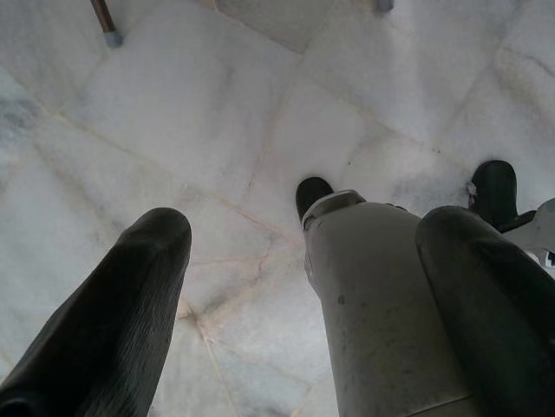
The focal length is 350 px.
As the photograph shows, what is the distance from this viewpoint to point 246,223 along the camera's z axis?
599mm

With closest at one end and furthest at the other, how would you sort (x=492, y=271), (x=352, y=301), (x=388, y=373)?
(x=492, y=271) → (x=388, y=373) → (x=352, y=301)

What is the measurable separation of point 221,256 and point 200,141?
0.649ft

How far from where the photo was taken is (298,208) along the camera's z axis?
58.5 centimetres

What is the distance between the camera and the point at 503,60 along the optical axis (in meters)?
0.558

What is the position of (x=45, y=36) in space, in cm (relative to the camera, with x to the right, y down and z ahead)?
(-39.1, -28.5, 58.5)

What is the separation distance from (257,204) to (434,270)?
20.07 inches

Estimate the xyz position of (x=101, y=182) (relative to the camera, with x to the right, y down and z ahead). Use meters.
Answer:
(-0.305, -0.042, 0.602)

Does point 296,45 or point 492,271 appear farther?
point 296,45

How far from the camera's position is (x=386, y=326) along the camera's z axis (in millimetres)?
103

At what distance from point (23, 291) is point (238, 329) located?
0.393 meters

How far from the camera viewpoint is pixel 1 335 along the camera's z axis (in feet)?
2.109

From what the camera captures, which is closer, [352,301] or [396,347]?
[396,347]

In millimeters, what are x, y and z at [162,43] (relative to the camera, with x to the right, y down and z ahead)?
(-193, -269, 575)

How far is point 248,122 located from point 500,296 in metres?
0.547

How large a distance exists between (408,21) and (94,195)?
0.593m

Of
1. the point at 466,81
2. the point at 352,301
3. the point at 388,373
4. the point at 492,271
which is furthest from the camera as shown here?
the point at 466,81

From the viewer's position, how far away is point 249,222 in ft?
1.963

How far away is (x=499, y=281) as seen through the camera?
0.067 m

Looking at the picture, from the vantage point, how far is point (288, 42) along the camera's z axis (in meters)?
0.569

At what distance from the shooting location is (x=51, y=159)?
1.977 ft

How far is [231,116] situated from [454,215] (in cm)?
52.9
